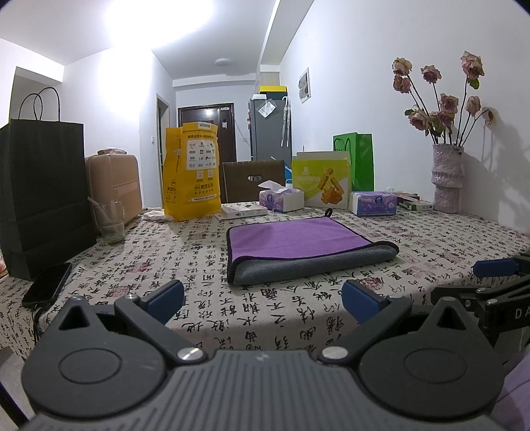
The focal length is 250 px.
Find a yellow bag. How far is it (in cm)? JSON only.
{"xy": [192, 172], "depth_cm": 72.0}
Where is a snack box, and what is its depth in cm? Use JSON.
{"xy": [323, 182], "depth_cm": 81.4}
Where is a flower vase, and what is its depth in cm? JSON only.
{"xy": [447, 179], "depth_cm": 64.9}
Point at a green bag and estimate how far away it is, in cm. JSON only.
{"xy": [359, 159], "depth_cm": 81.5}
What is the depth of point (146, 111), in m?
2.829
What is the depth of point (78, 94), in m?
2.267
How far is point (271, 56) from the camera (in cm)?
319.3
